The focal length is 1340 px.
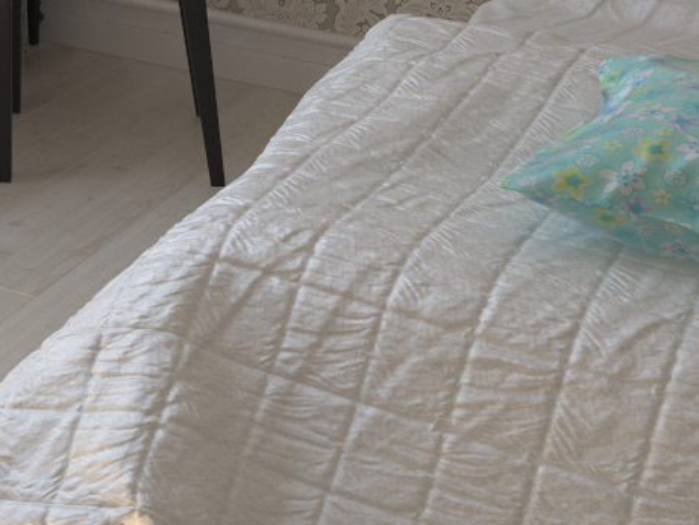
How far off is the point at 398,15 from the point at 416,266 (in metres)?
0.66

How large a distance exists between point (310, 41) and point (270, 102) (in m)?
0.17

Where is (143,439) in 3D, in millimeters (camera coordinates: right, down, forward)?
(-170, 145, 1103)

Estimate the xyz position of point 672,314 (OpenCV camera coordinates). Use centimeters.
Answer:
(27, 4, 113)

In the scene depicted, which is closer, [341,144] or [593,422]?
[593,422]

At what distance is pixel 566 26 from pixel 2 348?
3.15 feet

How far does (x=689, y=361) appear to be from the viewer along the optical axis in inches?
42.8

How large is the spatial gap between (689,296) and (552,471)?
0.65ft

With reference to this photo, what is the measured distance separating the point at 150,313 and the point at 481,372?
0.96ft

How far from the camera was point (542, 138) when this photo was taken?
1464 mm

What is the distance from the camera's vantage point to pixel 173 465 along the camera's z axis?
110 cm

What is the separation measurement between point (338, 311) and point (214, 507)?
0.65 ft

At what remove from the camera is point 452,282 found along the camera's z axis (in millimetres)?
1157

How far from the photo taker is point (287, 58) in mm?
3061

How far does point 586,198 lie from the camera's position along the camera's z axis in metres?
1.19

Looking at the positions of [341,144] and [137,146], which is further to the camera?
[137,146]

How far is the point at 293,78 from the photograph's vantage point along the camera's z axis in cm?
307

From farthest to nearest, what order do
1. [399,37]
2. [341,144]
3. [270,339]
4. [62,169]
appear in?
[62,169] > [399,37] > [341,144] > [270,339]

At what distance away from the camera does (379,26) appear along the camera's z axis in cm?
173

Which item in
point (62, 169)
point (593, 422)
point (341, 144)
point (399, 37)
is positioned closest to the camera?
point (593, 422)

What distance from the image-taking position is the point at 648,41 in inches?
77.7

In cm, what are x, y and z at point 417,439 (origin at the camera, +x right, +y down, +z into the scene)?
(6, 15, 114)

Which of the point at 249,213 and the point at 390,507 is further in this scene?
the point at 249,213
